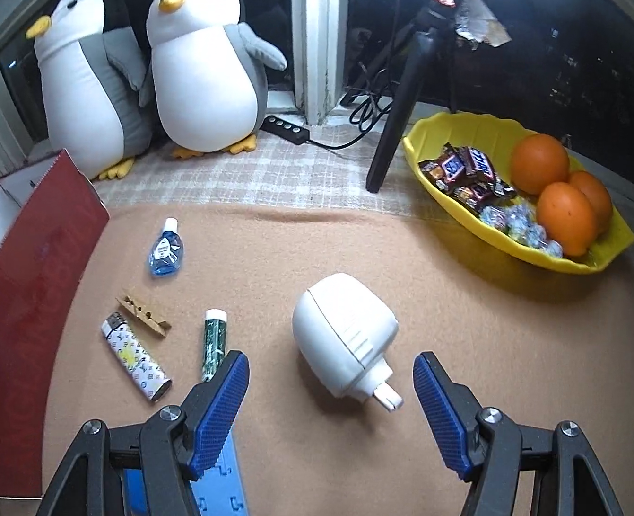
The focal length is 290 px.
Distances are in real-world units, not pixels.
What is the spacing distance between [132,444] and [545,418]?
25.7cm

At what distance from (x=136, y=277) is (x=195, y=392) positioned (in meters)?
0.19

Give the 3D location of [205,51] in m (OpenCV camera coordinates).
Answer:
(-0.107, -0.198, 0.212)

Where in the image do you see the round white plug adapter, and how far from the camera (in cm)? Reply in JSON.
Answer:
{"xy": [345, 337], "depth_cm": 14.1}

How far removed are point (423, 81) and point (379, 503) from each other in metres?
0.32

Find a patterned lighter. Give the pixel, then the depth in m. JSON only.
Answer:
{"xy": [136, 363], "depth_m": 0.171}

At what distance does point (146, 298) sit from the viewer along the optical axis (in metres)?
0.21

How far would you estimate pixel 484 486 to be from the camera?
4.2 cm

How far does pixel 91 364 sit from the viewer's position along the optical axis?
178 mm

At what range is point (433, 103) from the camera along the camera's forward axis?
0.34 meters

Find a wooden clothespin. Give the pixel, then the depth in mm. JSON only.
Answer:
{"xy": [143, 315], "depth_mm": 191}

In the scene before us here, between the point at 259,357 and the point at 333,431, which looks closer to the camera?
the point at 333,431

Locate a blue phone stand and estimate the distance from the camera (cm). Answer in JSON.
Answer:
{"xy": [222, 495], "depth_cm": 12.9}

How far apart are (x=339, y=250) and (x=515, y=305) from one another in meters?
0.16

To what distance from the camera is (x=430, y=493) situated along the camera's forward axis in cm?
13.1

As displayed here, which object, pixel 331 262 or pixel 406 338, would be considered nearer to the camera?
pixel 406 338

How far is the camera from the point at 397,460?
0.479 ft

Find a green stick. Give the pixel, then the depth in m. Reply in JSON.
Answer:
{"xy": [214, 342], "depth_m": 0.177}

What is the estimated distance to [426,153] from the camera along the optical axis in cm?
26.0

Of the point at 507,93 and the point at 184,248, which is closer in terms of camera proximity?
the point at 184,248

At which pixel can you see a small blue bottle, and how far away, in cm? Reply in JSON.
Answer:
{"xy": [166, 249], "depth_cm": 21.7}

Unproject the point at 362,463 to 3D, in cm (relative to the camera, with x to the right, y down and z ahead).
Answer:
(2.7, 12.6, 14.7)

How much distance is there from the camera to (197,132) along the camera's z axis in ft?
0.90
